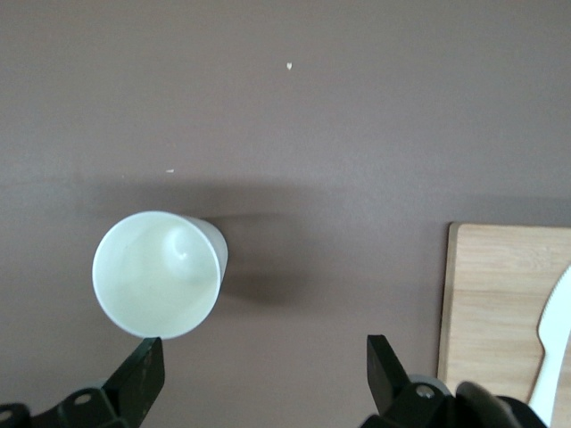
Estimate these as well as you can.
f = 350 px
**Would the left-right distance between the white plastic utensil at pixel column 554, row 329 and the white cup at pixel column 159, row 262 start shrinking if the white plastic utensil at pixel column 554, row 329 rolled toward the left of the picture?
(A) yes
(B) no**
A

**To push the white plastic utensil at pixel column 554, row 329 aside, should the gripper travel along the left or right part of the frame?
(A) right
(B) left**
A

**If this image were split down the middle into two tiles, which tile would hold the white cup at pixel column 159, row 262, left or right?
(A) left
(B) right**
A

